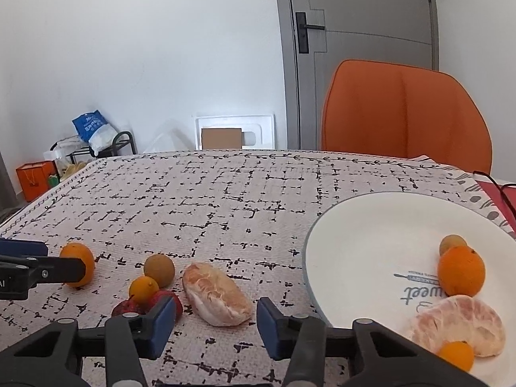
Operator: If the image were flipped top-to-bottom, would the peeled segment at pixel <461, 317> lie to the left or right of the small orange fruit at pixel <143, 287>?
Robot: right
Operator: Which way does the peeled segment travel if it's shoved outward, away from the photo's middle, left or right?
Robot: right
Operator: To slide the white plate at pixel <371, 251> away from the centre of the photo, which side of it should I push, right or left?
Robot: left
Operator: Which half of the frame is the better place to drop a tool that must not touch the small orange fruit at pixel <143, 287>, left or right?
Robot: right
